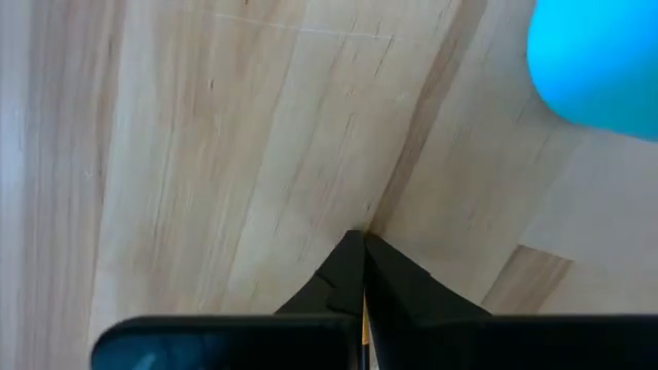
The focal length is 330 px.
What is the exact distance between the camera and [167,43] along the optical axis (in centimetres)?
8.2

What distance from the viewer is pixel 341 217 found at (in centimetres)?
10.0

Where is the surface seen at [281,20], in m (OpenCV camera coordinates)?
(-0.012, -0.041, 0.080)

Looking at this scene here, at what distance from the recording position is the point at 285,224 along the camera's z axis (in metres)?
0.101

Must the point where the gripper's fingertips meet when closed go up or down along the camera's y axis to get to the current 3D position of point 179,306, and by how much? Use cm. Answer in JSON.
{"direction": "down", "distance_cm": 2.1}

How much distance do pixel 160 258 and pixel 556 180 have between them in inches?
4.82

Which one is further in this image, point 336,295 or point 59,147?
point 59,147

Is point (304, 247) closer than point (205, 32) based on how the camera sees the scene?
No

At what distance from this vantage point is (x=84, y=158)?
9.2 centimetres

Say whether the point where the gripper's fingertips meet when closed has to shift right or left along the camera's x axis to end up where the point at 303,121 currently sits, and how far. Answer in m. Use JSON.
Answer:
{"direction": "left", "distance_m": 0.018}

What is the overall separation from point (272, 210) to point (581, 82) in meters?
0.081

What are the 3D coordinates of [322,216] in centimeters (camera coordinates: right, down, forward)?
(-0.3, 0.8, 10.0)

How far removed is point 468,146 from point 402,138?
1.9 centimetres

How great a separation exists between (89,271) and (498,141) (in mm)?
131

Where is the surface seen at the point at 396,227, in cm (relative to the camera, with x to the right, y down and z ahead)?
(2.0, 1.2, 10.2)

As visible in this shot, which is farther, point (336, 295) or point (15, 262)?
point (15, 262)

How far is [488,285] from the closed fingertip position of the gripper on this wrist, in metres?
0.044

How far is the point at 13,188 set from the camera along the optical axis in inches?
3.72

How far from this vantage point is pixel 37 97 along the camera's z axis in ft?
0.281

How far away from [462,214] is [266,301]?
6.9cm

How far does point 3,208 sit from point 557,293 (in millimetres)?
177

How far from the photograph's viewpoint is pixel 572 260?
107 mm

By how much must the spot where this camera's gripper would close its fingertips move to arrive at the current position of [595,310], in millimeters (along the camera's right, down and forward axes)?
(82, 24, 6)

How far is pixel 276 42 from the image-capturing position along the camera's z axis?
82 millimetres

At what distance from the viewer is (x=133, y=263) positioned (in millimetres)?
105
